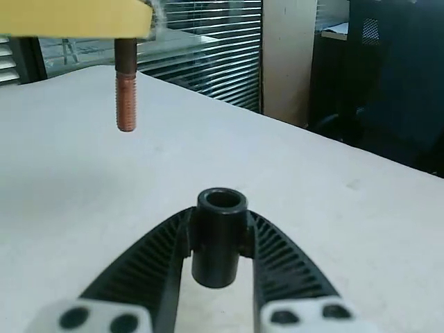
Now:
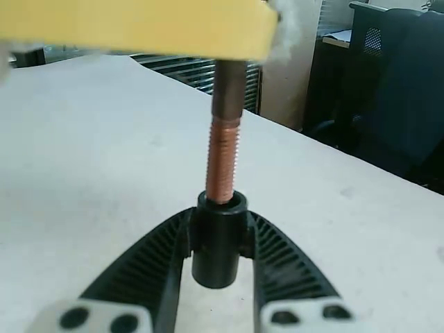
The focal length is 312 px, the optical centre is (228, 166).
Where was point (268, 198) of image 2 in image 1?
[272, 195]
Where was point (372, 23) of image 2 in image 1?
[369, 14]
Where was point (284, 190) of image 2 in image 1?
[288, 186]
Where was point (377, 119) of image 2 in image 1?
[380, 110]
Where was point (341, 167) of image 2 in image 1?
[345, 160]
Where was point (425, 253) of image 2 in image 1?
[434, 241]
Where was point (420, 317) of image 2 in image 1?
[432, 305]
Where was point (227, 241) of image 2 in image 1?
moved
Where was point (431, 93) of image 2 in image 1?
[432, 79]
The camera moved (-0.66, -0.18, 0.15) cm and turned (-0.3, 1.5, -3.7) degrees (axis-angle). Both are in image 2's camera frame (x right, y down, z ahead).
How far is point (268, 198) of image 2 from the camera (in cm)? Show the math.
Match in image 1: (272, 195)
Lens distortion: small
Corrected for the turn = (272, 195) rotated by (0.3, -1.5, 3.7) degrees = (262, 196)
Shift in x = 262 - 268 = -6 px, too small to triangulate
Depth by eye ≈ 35.3 cm
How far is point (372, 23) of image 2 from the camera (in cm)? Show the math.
Match in image 1: (369, 14)
Lens distortion: small
Corrected for the turn = (369, 14) rotated by (0.3, -1.5, 3.7) degrees = (369, 23)
Shift in x = 369 - 372 = -3 px, too small to triangulate
Depth by eye ≈ 68.0 cm
